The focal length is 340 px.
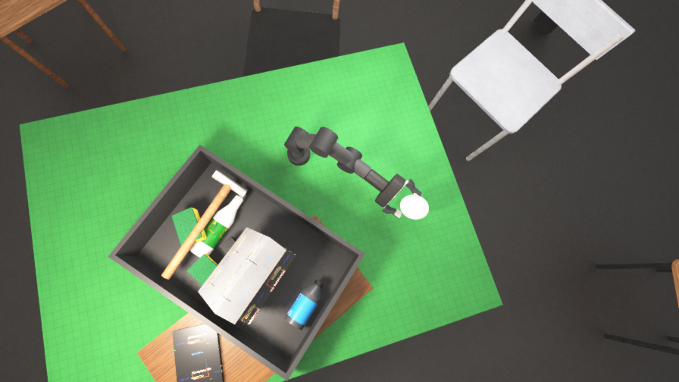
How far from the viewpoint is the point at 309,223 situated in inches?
40.42

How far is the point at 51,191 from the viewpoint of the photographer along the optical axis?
1.081 m

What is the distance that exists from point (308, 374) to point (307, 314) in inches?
36.35

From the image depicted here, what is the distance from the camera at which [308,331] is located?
3.401ft

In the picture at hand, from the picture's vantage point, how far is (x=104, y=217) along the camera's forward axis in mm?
1076

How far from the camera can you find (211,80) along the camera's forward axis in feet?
6.722

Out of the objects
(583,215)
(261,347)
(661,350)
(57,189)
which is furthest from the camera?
(583,215)

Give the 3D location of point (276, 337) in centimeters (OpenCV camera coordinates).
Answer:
(-19.1, 44.8, 103.5)

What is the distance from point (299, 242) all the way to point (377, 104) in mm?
572

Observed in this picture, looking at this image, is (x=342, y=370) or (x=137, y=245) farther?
(x=342, y=370)

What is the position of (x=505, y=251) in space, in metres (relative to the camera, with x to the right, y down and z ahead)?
(0.957, 0.348, 1.959)

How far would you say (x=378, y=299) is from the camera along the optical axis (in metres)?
1.089

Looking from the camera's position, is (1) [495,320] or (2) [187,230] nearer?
(2) [187,230]

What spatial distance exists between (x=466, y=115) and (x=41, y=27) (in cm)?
264.2

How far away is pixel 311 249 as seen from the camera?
110.4 cm

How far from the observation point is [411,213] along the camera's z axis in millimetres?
1069

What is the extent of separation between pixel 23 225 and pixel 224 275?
5.323 ft
